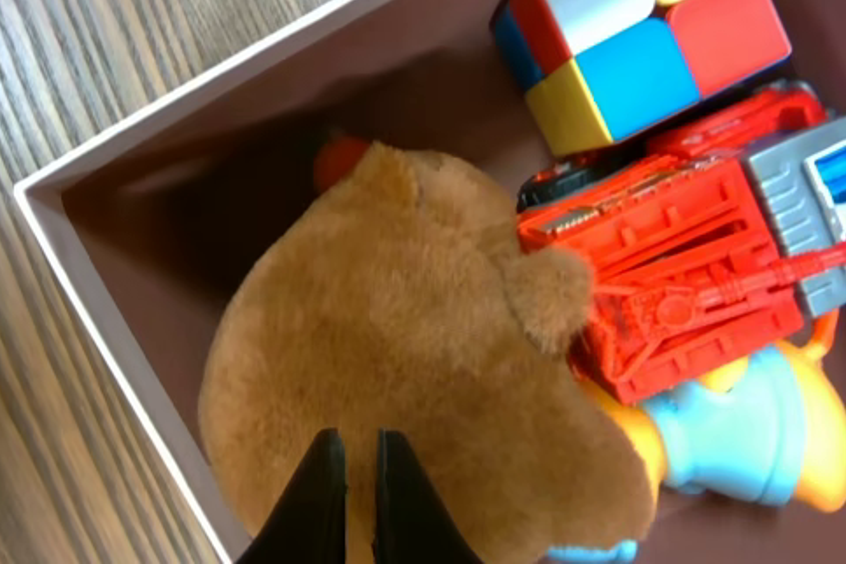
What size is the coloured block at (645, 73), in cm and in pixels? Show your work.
Physical span ~ 2.4 cm
Opposite edges: (594, 99), (681, 56)
Apparent span = sqrt((681 - 594)**2 + (99 - 56)**2) = 97 px
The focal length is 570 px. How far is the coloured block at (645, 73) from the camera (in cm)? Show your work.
Distance = focal length * physical span / apparent span = 570 * 2.4 / 97 = 14.1 cm
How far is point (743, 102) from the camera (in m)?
0.15
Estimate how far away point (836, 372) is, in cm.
19.9
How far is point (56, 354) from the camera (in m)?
0.21
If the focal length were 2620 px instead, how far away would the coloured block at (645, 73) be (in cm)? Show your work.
Distance = focal length * physical span / apparent span = 2620 * 2.4 / 97 = 64.8 cm
